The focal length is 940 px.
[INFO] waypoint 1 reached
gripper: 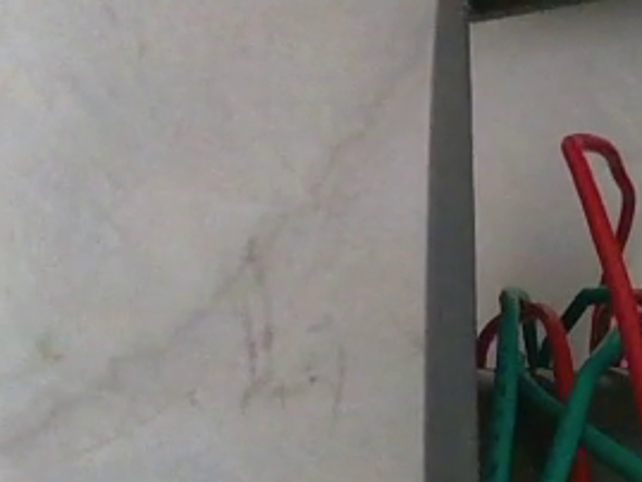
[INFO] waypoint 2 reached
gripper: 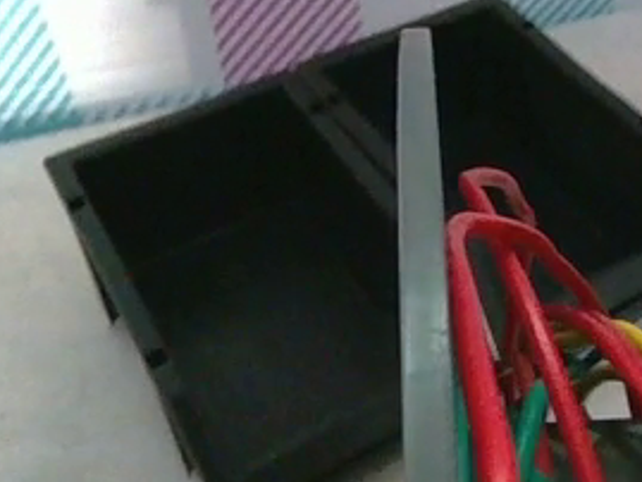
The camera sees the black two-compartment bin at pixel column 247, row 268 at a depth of 472 millimetres.
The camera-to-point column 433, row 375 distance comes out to 68 millimetres.
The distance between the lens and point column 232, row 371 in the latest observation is 433 millimetres.
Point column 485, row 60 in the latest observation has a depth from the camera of 491 millimetres.
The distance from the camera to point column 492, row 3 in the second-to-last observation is 222 millimetres.
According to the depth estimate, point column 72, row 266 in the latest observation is 484 millimetres from the camera.
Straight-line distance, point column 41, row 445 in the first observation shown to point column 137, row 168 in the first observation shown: 79 millimetres.
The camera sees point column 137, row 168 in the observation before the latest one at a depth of 269 millimetres.
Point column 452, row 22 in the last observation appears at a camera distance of 470 millimetres.
